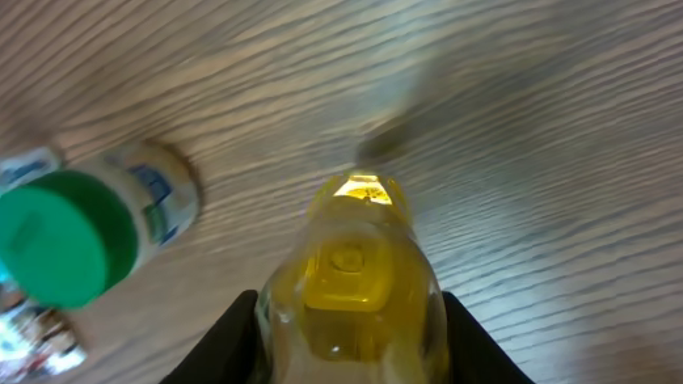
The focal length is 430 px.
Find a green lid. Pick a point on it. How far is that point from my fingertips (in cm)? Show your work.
Where the fingertips would meet: pixel (359, 314), depth ≈ 9.5 cm
Green lid: pixel (63, 223), depth ≈ 19.6 cm
Forward = object depth - fingertip depth = 19.6 - 9.5 = 10.1 cm
Right of the fingertips ≈ -13.8 cm
Down from the fingertips ≈ -0.4 cm
Distance = sqrt(forward^2 + right^2 + down^2) = sqrt(10.1^2 + (-13.8)^2 + (-0.4)^2) = 17.1 cm
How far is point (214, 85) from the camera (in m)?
0.252
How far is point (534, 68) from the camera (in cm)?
21.4
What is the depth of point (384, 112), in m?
0.236
